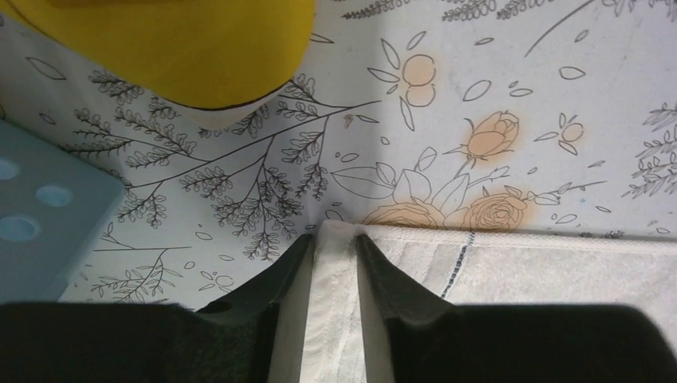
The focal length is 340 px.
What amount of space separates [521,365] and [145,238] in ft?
0.50

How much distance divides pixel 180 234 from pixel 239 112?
0.08 m

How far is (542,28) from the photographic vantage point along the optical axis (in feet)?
0.34

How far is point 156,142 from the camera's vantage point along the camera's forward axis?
0.12m

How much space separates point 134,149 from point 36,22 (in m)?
0.06

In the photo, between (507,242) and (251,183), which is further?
(507,242)

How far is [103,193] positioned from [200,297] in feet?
0.25

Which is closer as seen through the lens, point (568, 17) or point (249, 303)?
point (249, 303)

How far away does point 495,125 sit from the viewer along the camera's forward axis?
0.399 feet

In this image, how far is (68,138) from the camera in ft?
0.38

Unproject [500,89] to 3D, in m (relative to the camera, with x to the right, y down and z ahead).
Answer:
(0.053, -0.035, 0.114)

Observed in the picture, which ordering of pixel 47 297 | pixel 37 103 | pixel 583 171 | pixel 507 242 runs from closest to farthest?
pixel 47 297
pixel 37 103
pixel 583 171
pixel 507 242

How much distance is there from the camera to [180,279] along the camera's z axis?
161 mm

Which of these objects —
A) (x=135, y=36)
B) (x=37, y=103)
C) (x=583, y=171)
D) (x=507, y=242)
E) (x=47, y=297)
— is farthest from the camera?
(x=507, y=242)

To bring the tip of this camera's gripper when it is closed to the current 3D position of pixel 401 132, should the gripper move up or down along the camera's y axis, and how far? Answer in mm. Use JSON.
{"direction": "up", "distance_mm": 42}

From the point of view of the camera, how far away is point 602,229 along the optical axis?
0.15 metres

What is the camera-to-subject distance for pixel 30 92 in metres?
0.11

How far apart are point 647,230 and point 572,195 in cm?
4.9

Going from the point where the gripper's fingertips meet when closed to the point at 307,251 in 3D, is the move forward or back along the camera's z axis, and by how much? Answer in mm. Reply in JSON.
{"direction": "back", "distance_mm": 27}

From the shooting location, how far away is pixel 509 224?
0.15m

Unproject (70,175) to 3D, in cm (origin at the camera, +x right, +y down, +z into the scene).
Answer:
(-8.8, -0.6, 11.1)

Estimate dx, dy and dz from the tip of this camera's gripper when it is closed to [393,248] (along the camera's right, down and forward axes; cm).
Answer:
(2.6, 0.5, 0.6)

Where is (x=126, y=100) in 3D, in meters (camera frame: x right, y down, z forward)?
(-0.069, -0.030, 0.111)

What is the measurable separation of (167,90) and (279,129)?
0.147ft

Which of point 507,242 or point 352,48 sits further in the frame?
point 507,242

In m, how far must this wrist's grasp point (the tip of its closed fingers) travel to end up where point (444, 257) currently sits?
0.05

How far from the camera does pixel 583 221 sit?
15.1cm
